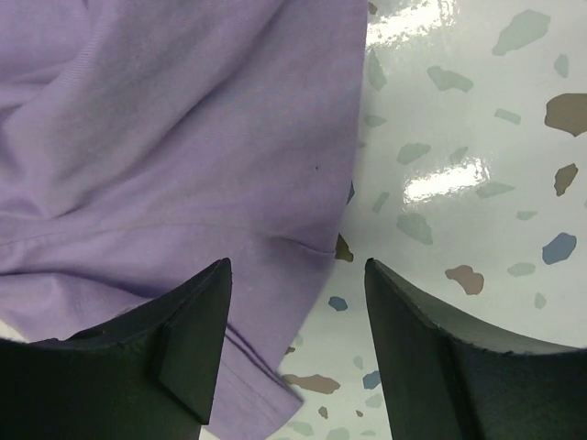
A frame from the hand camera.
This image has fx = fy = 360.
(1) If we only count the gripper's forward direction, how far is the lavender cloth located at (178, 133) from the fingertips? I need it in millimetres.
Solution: approximately 53 millimetres
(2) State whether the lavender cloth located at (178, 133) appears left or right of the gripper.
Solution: left
